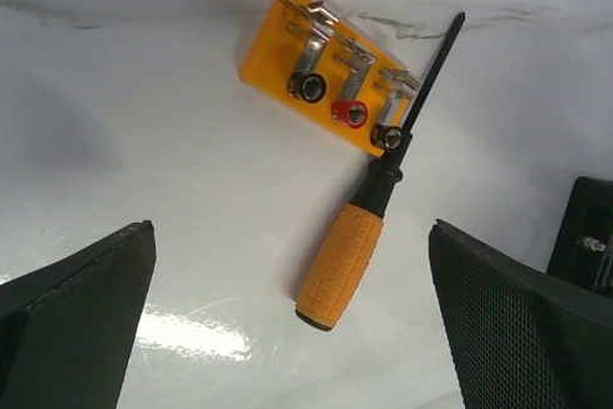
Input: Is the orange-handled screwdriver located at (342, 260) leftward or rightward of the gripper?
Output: right
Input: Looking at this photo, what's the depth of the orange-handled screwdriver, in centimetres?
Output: 21.2
